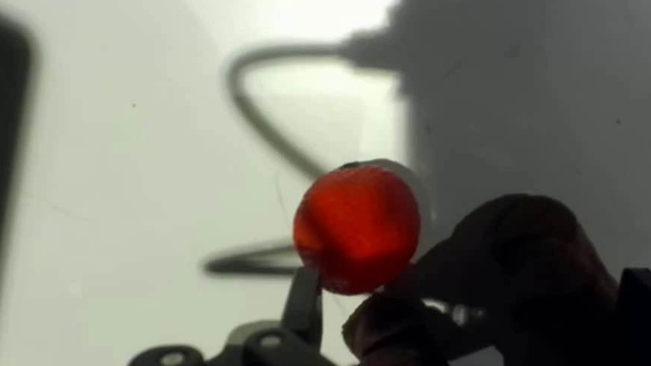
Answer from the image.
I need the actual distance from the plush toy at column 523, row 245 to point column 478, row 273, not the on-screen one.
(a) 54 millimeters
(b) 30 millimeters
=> (b) 30 millimeters
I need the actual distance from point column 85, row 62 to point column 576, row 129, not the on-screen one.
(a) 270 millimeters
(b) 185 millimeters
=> (b) 185 millimeters
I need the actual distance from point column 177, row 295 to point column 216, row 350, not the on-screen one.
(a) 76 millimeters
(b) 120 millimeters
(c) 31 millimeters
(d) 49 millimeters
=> (c) 31 millimeters
